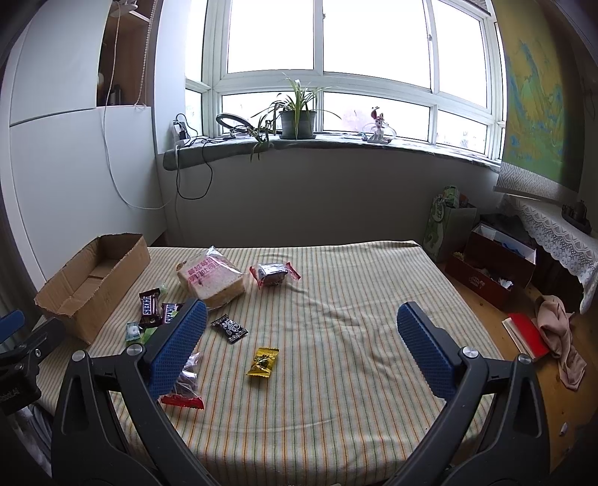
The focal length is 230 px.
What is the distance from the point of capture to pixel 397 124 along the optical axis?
4.586 ft

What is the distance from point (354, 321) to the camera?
29.6 centimetres

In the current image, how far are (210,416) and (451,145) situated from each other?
2.034 meters

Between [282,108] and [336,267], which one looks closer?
[336,267]

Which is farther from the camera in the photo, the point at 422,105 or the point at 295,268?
the point at 422,105

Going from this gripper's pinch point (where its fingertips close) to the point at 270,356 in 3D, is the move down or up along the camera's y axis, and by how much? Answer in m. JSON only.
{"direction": "down", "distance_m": 0.103}

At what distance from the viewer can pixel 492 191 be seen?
2.678 ft

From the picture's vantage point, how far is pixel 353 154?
2.482 ft

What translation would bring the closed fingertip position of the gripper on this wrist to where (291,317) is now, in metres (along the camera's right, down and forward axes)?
(-0.014, 0.078, 0.179)

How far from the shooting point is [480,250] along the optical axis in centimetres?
64.6

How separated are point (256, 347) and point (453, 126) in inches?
77.48

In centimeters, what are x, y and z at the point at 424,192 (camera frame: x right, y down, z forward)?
(50.0, -17.6, 81.8)

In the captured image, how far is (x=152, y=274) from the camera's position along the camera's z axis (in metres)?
0.380

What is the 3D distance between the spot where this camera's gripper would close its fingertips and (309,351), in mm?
162

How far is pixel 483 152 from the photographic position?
4.788ft

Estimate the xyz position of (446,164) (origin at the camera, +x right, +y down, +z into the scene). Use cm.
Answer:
(59.1, -29.2, 76.7)

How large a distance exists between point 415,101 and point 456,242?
1118 mm

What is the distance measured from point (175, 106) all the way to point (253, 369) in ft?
3.470

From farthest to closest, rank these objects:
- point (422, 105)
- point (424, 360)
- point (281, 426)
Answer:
point (422, 105) → point (281, 426) → point (424, 360)

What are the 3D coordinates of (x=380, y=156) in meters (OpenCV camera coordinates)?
(0.288, -0.287, 0.760)

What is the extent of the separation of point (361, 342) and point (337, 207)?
0.625 m

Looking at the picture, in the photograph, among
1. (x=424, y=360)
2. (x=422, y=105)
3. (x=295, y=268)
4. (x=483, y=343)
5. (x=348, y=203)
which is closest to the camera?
(x=424, y=360)

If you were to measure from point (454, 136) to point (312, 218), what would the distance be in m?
1.500

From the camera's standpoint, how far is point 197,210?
819 millimetres

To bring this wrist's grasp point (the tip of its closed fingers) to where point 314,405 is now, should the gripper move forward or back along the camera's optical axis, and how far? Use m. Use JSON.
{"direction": "forward", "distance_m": 0.060}

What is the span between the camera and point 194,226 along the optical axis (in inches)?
33.31

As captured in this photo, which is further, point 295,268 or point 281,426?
point 295,268
